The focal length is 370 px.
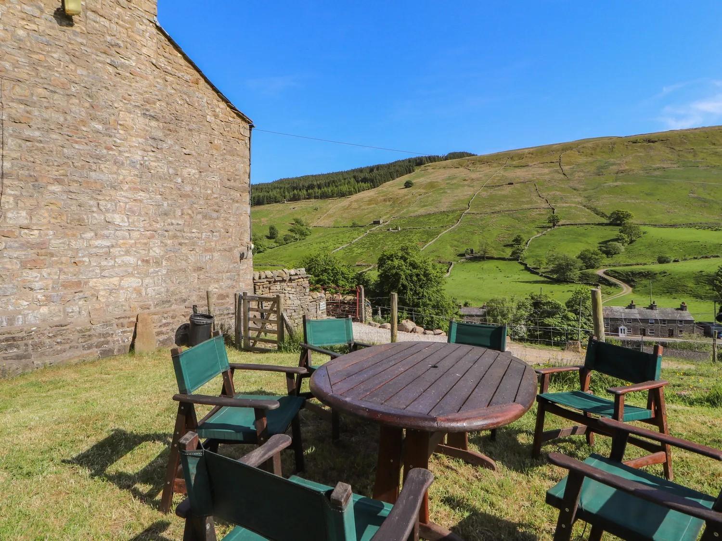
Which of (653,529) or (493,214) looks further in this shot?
(493,214)

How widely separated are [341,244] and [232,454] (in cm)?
4882

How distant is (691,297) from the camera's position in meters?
30.6

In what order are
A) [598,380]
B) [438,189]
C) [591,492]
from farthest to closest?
[438,189] > [598,380] > [591,492]

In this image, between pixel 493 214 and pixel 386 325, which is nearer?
pixel 386 325

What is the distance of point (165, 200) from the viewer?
745 cm

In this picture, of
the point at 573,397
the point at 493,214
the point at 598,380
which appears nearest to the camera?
the point at 573,397

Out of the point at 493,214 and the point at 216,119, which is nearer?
the point at 216,119

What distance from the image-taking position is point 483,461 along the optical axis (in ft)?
9.34

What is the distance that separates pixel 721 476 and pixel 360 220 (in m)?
66.5

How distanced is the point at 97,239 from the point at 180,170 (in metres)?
2.15

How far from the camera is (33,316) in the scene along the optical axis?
5.70 meters

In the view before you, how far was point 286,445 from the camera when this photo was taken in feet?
5.47

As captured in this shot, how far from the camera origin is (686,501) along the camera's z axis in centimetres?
138

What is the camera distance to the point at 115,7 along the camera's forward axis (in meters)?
6.68

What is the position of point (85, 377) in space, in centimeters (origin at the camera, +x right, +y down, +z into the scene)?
(-402, 157, 548)

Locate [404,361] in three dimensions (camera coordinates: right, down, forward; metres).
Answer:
(0.33, 0.70, 2.90)

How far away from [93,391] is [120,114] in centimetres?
485

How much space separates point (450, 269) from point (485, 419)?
3918 centimetres

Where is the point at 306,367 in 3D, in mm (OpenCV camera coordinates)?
(-502, 896, 3473)

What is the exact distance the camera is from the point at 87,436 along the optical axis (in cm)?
331

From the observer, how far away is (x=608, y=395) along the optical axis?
15.1ft

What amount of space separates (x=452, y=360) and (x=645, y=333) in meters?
26.1
